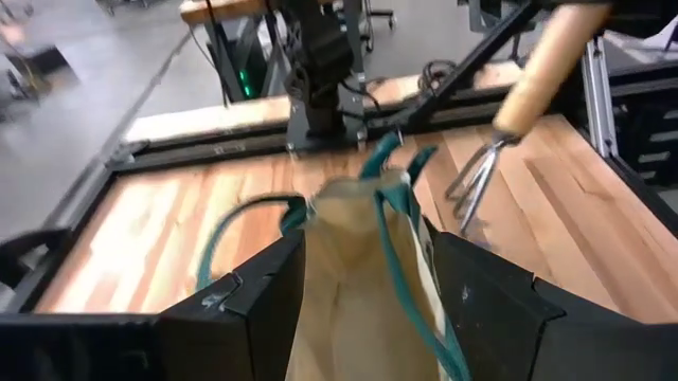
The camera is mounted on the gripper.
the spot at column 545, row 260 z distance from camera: 36 centimeters
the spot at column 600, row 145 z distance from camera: 45 centimeters
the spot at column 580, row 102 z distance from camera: 49 centimeters
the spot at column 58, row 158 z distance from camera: 240 centimeters
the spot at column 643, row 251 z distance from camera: 34 centimeters
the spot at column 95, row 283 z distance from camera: 43 centimeters
